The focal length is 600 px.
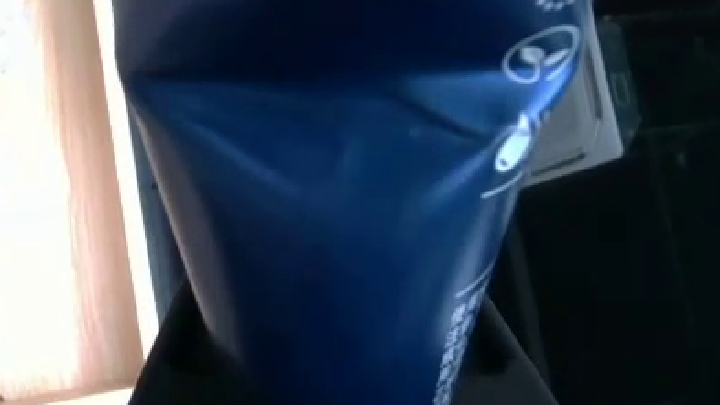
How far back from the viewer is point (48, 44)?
0.71 m

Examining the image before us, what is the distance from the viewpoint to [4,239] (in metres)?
0.65

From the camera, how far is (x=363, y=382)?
62mm

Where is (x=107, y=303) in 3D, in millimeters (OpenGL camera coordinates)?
(-294, -118, -669)

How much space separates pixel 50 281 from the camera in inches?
25.74

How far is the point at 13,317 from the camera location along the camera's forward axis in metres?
0.63

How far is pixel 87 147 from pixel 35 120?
0.07 metres

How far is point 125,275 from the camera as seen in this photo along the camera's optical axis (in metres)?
0.68

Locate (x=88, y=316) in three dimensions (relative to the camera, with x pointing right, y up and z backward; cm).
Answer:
(-31.2, -13.2, -65.9)

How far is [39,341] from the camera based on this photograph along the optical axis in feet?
2.09

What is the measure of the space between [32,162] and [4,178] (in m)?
0.04

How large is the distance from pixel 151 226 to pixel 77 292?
0.15 metres

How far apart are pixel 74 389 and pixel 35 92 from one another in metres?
0.36

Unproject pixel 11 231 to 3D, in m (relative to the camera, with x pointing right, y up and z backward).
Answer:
(-0.402, -0.034, -0.650)

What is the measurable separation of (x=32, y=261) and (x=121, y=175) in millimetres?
168

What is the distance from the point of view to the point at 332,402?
0.207 feet

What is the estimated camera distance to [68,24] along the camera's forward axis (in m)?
0.72
